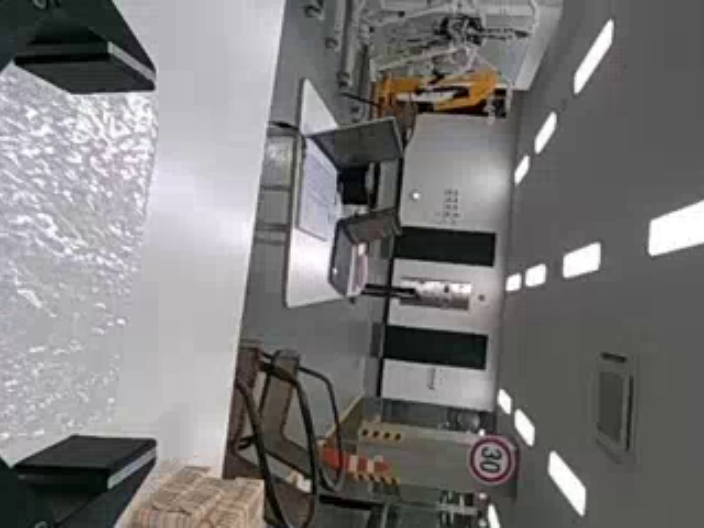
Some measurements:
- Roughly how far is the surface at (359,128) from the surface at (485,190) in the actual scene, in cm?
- 896.6 centimetres.
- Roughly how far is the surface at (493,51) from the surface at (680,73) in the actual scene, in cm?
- 478.3 centimetres.
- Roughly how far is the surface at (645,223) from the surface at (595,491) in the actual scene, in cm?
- 243.6 centimetres.
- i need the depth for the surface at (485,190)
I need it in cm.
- 969.3 centimetres.
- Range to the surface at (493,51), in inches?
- 301.3 inches.
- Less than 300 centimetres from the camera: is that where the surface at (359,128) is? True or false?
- True.
